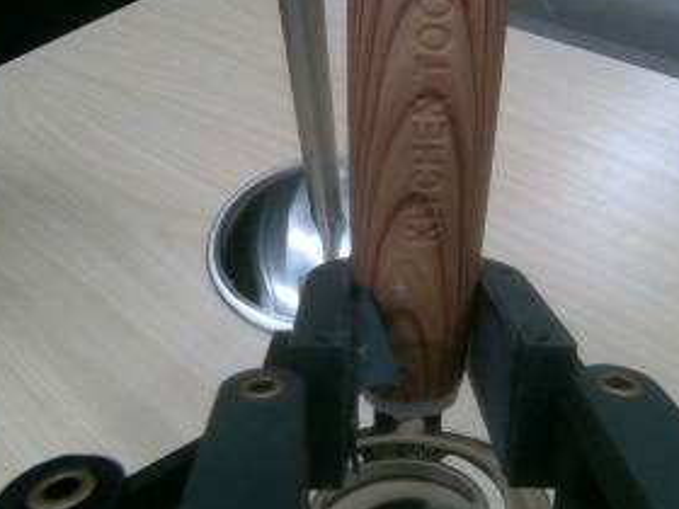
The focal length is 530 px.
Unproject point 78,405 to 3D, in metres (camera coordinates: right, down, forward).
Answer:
(-0.130, 0.076, 0.267)

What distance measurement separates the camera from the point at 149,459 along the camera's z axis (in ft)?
0.806

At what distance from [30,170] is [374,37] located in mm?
387

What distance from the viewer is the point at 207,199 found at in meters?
0.355

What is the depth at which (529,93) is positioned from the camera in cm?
40.4

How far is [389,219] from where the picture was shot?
81mm

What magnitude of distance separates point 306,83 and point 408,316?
17.5 cm

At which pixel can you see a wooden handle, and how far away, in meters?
[428, 168], 0.077 meters

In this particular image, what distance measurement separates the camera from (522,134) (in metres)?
0.374

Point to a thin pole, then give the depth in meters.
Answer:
[311, 110], 0.249 meters

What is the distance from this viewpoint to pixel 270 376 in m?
0.071

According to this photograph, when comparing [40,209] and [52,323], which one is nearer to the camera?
[52,323]

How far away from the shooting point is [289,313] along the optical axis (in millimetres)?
287

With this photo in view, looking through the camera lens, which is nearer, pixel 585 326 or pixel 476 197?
pixel 476 197

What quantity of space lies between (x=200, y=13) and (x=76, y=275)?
31.5cm

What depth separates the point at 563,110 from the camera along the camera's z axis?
38.8cm

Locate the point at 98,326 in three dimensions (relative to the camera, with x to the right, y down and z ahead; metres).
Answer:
(-0.134, 0.040, 0.297)

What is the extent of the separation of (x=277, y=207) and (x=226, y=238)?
0.038 m

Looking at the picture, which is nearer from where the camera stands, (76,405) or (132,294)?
(76,405)
